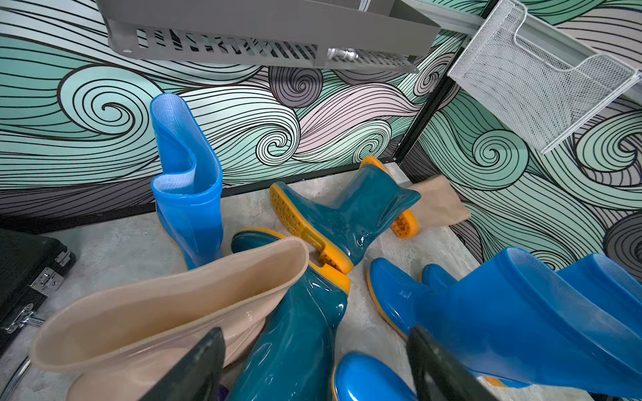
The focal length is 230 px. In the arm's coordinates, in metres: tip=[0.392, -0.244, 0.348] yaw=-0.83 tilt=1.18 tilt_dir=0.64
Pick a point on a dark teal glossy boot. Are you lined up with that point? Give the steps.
Dark teal glossy boot: pixel (286, 372)
Where the gripper would land, going straight down: (268, 383)
Gap right in the image ≈ 0.023 m
Gap up in the image ≈ 0.012 m
Image right, in the arm's axes = (cos(yaw), sin(yaw)) = (cos(-0.83), sin(-0.83)) = (0.675, -0.738)
Image up, in the arm's axes = (-sin(yaw), cos(yaw)) = (0.738, 0.675)
Move = gap right × image right + gap up × image up = 0.023 × (0.675, -0.738) + 0.012 × (0.738, 0.675) = (0.024, -0.009) m
New position = tip + move = (0.392, -0.244) + (0.024, -0.009) = (0.416, -0.253) m
Length of the move = √(0.024² + (-0.009)²) = 0.026 m
Lined up (within 0.02 m)? 0.026 ≥ 0.02, so no
